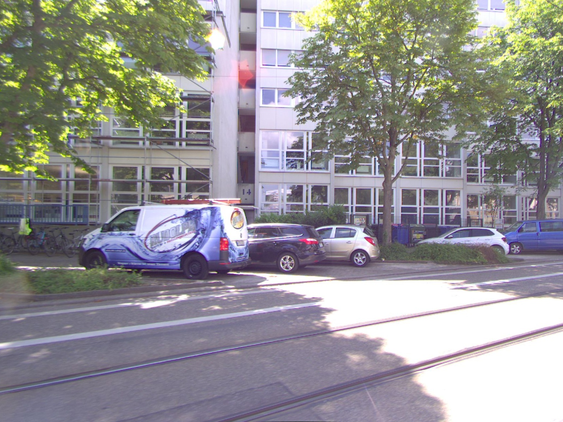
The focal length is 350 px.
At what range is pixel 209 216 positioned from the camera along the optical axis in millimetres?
9042

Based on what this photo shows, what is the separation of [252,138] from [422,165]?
16277mm

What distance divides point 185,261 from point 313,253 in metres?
3.77

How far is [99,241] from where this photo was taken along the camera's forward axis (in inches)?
384

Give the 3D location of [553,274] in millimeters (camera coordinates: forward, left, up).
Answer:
(9643, -7928, -1775)

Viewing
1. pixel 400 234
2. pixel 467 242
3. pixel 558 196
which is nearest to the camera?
pixel 467 242

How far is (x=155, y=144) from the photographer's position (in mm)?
18104

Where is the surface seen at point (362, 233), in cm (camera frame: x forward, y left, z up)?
(1221, -291, -78)

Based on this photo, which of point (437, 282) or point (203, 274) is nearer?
point (437, 282)

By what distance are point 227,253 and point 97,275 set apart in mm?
2902

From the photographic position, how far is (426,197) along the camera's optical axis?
2931 cm

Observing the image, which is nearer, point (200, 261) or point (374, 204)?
point (200, 261)

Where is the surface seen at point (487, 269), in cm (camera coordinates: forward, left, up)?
(1095, -675, -183)

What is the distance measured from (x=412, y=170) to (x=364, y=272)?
70.5ft

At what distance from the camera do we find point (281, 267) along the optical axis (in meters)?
10.7

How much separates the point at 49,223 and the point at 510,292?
1781cm

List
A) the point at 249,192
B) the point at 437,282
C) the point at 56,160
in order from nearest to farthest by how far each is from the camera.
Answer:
the point at 437,282 → the point at 56,160 → the point at 249,192

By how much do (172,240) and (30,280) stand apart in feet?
9.72

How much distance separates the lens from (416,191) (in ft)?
88.8

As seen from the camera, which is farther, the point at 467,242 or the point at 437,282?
the point at 467,242

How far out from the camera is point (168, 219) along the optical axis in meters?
9.32

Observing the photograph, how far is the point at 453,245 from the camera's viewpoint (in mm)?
13753

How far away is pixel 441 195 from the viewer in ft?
88.6
